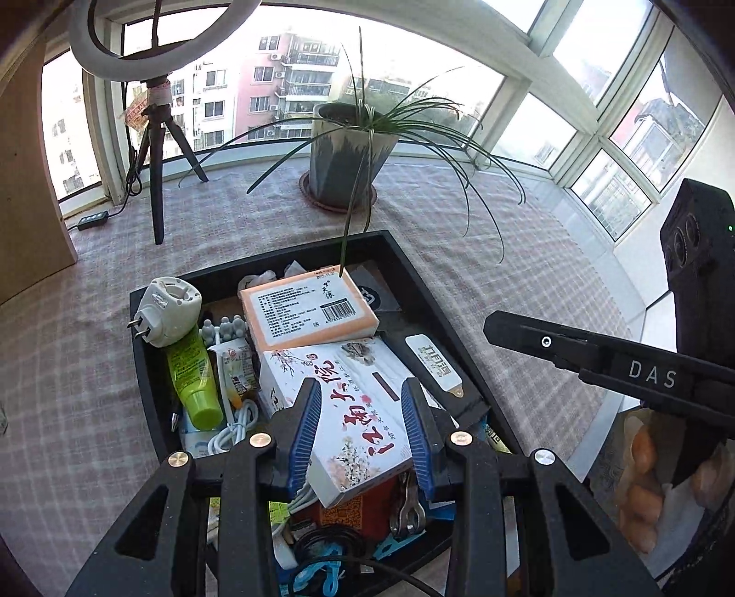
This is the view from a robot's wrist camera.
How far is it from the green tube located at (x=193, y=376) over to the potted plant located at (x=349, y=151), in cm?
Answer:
The real-world distance between the green tube located at (x=193, y=376) and the potted plant located at (x=349, y=151) is approximately 31.3 cm.
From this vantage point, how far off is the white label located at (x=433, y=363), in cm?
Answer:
The camera is separated from the white label located at (x=433, y=363) by 26.4 cm.
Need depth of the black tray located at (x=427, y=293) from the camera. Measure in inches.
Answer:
The black tray located at (x=427, y=293) appears at a camera distance of 12.6 in.
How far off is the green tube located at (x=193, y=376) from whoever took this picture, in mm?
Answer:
Seen from the camera, the green tube located at (x=193, y=376) lies at a depth of 194 mm.
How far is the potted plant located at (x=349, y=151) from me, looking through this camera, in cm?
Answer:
The camera is separated from the potted plant located at (x=349, y=151) by 32.5 cm.
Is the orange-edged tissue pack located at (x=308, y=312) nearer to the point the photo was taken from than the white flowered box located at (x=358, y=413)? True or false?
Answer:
False
